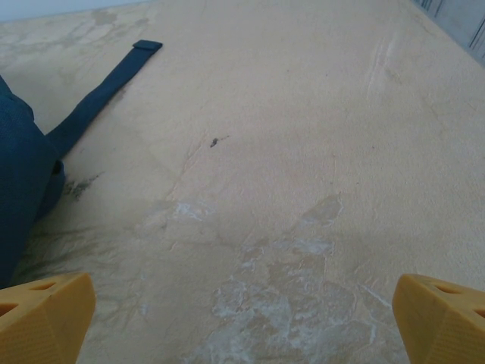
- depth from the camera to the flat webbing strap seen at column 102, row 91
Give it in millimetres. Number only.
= 253
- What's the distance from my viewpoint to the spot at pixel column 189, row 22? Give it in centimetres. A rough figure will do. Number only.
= 32
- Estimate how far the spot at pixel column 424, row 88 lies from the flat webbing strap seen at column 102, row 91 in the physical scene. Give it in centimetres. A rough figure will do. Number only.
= 26
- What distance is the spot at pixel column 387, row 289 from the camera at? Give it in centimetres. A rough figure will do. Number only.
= 14
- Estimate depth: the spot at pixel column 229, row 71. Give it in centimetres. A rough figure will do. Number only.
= 26
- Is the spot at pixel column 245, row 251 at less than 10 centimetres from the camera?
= No.
